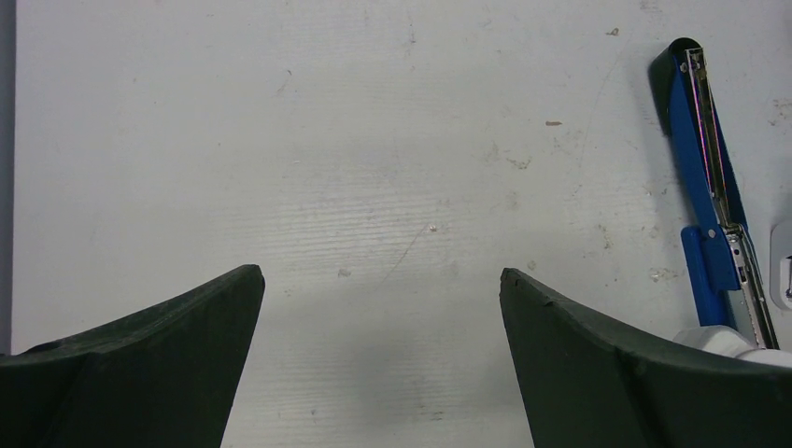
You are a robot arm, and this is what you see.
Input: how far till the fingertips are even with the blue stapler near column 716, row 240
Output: The blue stapler near column 716, row 240: 94mm.
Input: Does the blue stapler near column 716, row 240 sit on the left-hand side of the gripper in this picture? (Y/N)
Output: N
